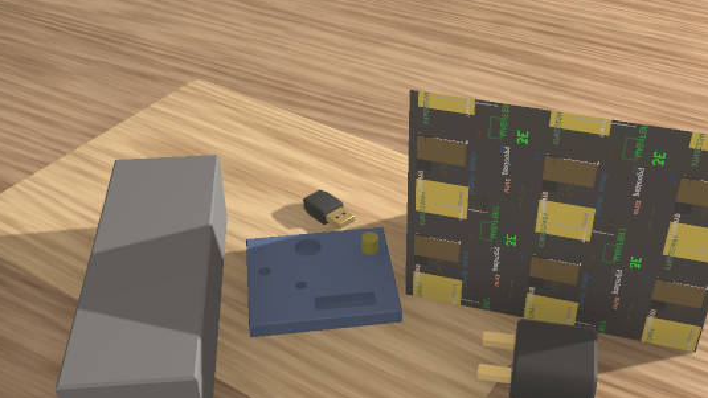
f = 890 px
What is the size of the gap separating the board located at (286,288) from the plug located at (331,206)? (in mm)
7
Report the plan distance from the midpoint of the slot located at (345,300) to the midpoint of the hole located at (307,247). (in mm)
49
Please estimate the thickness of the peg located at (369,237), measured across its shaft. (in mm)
9
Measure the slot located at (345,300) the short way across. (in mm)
10
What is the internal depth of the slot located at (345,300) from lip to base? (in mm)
5
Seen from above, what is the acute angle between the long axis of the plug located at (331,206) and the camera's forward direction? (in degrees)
42
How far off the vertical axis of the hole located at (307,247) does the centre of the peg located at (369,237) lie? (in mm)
35
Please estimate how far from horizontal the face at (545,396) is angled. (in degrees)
90
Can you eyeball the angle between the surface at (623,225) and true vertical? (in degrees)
0
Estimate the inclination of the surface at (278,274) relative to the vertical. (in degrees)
90
